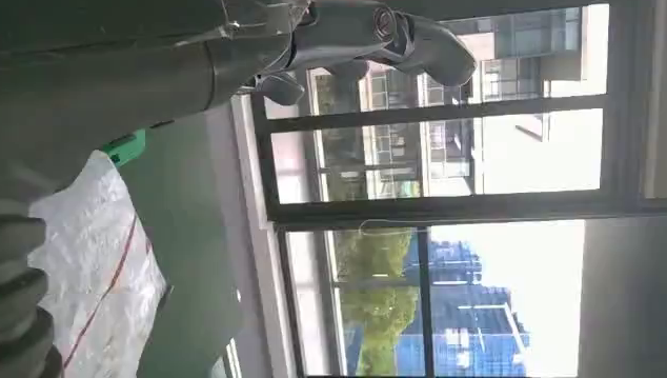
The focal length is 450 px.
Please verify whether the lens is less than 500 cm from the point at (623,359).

yes

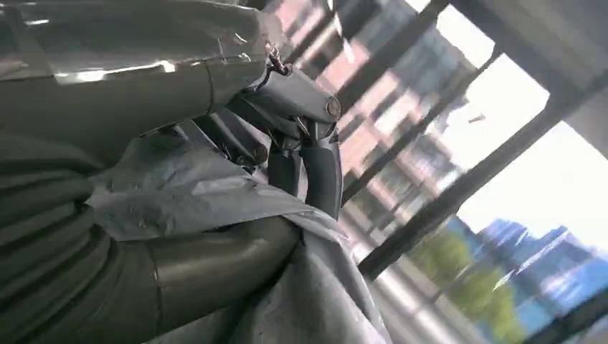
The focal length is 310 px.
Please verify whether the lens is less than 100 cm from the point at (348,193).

no

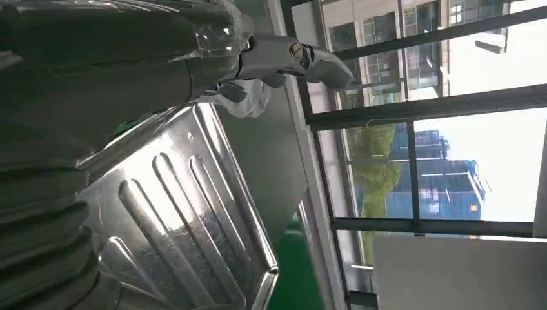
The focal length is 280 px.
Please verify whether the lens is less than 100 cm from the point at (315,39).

no

